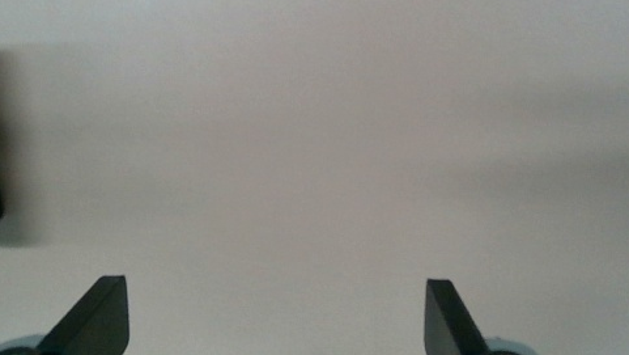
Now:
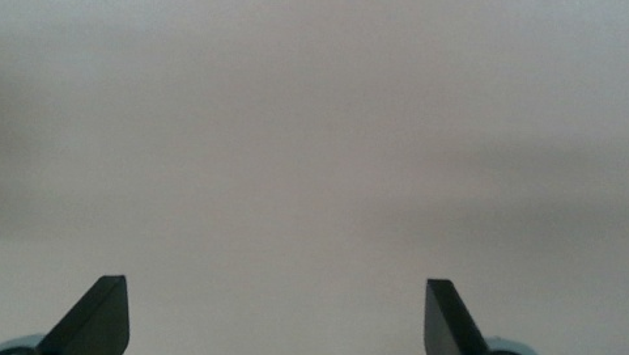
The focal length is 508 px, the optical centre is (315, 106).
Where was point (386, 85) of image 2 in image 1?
[459, 76]
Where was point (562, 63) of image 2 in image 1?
out of view
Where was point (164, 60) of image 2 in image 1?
[221, 70]
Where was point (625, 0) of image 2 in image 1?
out of view
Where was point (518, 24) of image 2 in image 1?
out of view
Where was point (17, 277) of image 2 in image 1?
hidden
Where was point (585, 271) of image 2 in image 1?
out of view
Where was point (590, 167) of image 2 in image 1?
out of view
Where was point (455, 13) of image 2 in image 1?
out of view
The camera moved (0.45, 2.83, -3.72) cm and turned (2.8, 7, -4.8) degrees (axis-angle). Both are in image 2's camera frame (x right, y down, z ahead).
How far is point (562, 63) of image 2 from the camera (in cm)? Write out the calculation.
Match in image 1: out of view, so can't triangulate
Depth by eye ≈ 56.9 cm
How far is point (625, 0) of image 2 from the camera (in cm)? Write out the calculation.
Match in image 1: out of view, so can't triangulate
Depth by eye ≈ 55.7 cm
